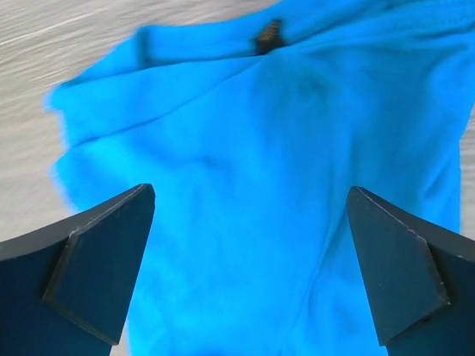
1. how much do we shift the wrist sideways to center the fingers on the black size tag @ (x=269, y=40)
1.0 centimeters to the right
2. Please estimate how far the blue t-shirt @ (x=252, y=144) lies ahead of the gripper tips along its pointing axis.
Roughly 4.4 centimeters
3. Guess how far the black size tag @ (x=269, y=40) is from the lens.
Roughly 18.2 centimeters
